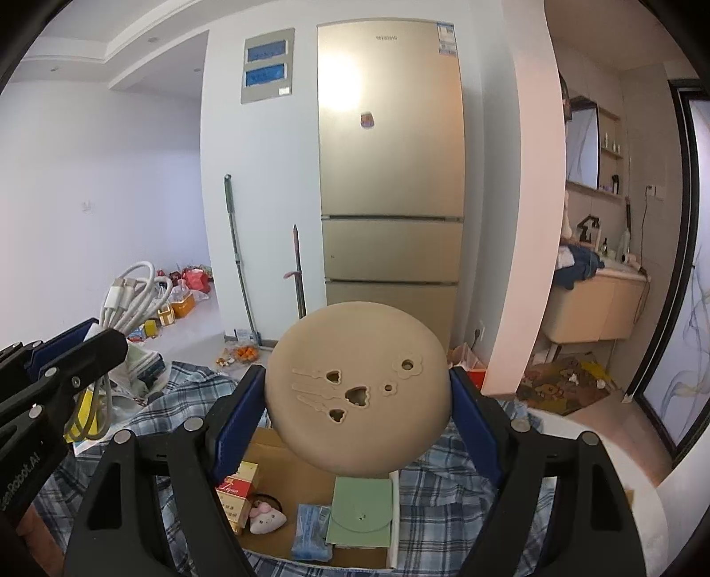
depth of the small pink plush toy at (x=266, y=519)
[metres] No need to be exact. Just the number.
0.22
Which is the far one, point (x=169, y=192) or the green pouch at (x=362, y=511)?
point (x=169, y=192)
Depth of the blue checked cloth at (x=453, y=480) from the viewer, in metres? No need to be exact. Just the number.
0.29
depth check: the open cardboard box at (x=266, y=448) beyond the gold refrigerator at (x=391, y=178)?
nope
Is point (x=496, y=167) farther from the camera than point (x=163, y=107)?
nope
So which is further, point (x=551, y=206) or point (x=478, y=384)?
point (x=478, y=384)
